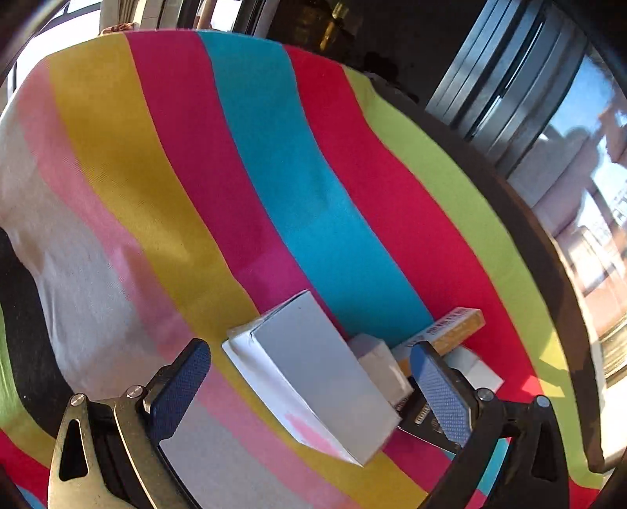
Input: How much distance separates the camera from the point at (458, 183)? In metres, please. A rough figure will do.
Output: About 0.17 m from the camera.
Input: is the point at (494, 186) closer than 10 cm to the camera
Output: nope
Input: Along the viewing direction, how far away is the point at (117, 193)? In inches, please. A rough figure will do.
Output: Around 3 in.
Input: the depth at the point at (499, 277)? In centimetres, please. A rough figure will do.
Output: Close to 17 cm.
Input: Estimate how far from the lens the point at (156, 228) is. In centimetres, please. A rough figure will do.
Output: It's roughly 11 cm from the lens.
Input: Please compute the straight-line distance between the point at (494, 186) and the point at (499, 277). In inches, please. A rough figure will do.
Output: That's roughly 3 in.
